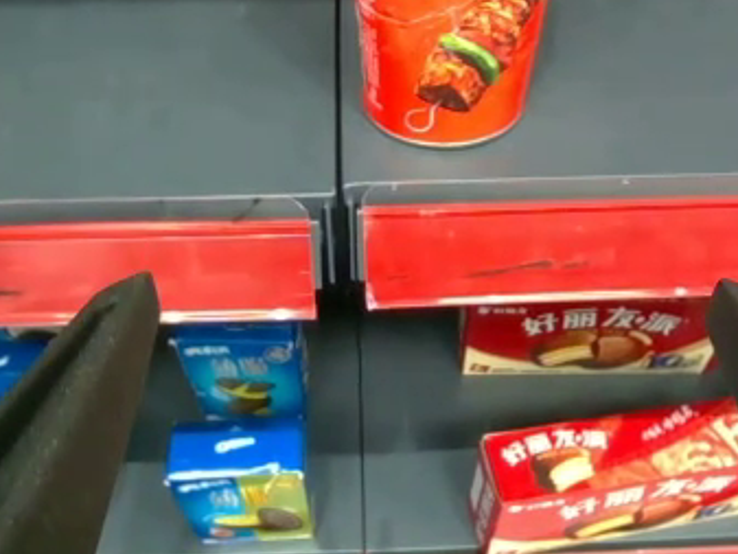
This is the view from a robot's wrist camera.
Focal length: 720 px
**Question:** Figure out the depth difference between the spot at (658, 336) and the closer spot at (732, 84)
(Unit: mm) Format: JSON
**Answer:** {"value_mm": 317}

**Question:** Camera-to-orange-red can @ (445, 38) range (mm)? Format: JSON
**Answer:** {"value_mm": 259}

**Question:** Which would the camera see as farther away: the spot at (463, 333) or the spot at (570, 489)? Format: JSON
**Answer:** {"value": "spot at (463, 333)"}

**Question:** How far does the spot at (263, 147) lie from the point of view of this shot (mm)? Format: JSON
**Answer:** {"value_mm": 296}

**Question:** what is distance between the orange-red can @ (445, 38) and the spot at (732, 84)
(Unit: mm) Format: JSON
**Answer:** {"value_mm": 150}

**Question:** What is the Euclidean distance between the spot at (263, 147) and the spot at (463, 333) (mm)? Format: JSON
**Answer:** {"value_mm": 386}

